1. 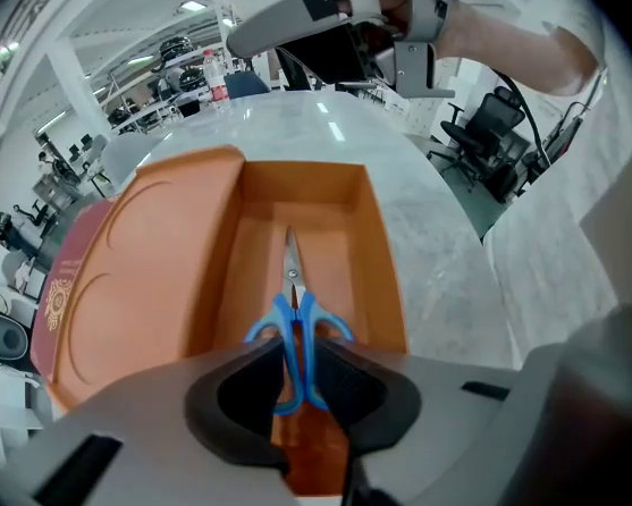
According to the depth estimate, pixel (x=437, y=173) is 26.6cm from the camera.
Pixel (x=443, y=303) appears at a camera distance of 15.1cm.
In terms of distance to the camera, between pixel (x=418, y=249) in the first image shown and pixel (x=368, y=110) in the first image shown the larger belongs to pixel (x=368, y=110) in the first image shown.
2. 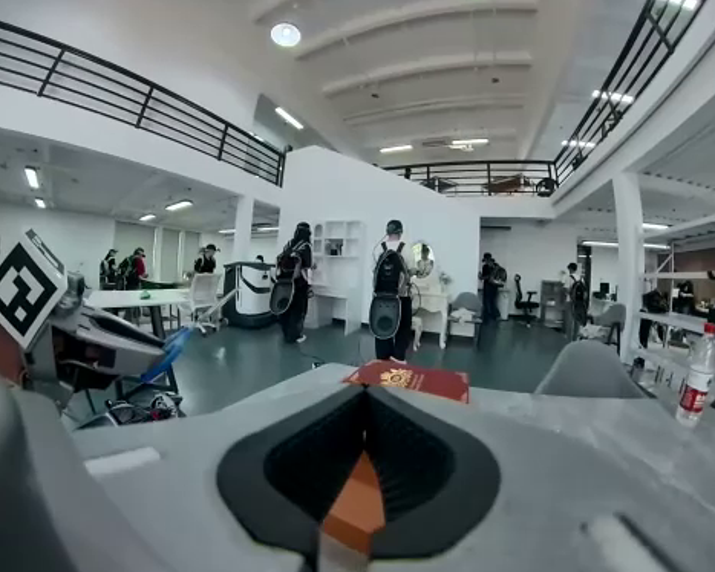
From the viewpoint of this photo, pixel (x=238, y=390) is 178.2cm away.
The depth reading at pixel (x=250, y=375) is 207.8cm.
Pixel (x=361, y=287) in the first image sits 15.9cm from the camera.
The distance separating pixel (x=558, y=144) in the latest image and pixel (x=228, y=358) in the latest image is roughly 989.1cm.
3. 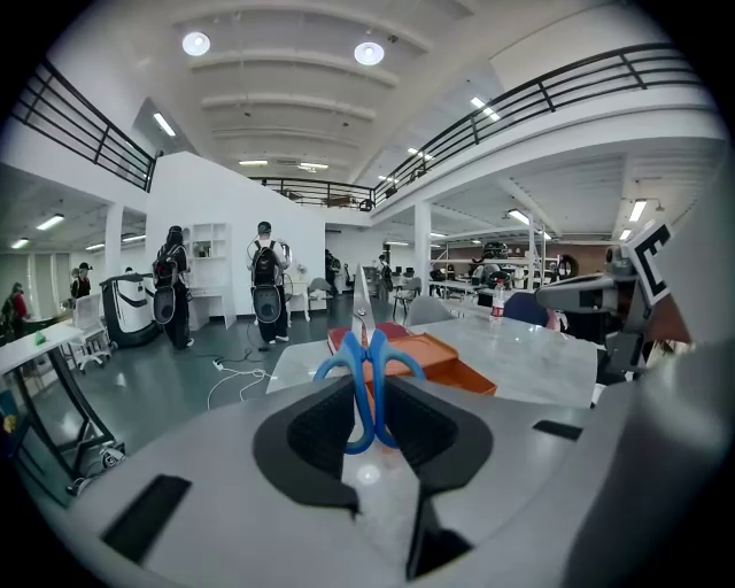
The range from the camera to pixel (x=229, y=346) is 191.5cm.
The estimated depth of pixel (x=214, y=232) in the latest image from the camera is 251.6cm.
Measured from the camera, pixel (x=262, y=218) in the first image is 18.3cm away.
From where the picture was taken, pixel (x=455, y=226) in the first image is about 20.2cm away.
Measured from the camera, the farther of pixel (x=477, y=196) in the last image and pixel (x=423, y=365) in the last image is pixel (x=477, y=196) in the last image.
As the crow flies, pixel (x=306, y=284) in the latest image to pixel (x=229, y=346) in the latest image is 163.3cm.
